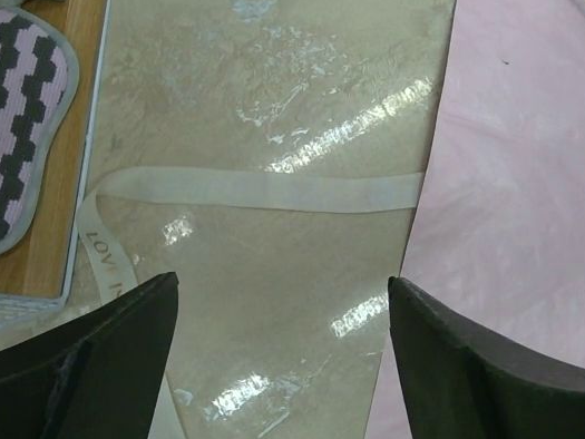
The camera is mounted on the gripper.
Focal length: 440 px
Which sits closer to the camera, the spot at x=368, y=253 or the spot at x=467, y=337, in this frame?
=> the spot at x=467, y=337
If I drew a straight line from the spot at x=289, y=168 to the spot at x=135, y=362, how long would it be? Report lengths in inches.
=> 8.3 inches
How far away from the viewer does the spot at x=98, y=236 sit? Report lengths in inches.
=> 11.1 inches
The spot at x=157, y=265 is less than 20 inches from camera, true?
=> yes
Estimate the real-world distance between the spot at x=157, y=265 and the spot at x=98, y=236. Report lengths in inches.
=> 1.6 inches
